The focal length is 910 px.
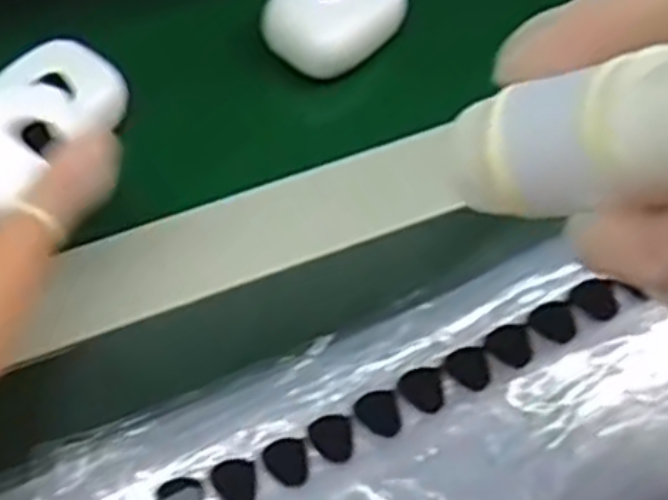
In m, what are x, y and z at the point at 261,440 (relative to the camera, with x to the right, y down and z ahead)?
(-0.025, 0.065, 0.305)

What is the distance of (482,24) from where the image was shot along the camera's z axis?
42.96 inches

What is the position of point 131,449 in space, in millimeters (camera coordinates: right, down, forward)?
(-69, 68, 300)

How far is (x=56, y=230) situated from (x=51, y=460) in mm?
82

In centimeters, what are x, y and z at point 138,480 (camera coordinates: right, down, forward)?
(-6.4, 7.6, 29.2)

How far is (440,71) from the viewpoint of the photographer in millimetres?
1147

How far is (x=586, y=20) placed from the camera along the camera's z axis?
194 mm

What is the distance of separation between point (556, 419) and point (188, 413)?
12.6 cm

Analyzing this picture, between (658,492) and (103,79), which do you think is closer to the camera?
(658,492)

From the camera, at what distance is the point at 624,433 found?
1.044ft

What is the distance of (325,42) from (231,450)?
7.19 inches

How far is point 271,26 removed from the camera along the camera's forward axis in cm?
40.5

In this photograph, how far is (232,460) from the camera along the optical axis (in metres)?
0.30

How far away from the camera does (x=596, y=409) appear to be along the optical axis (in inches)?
12.65

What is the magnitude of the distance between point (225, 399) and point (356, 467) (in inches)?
2.04

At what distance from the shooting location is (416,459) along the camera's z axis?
30.6cm

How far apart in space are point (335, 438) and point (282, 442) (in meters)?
0.02

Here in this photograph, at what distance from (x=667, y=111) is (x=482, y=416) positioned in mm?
177

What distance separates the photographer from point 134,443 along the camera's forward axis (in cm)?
30.2
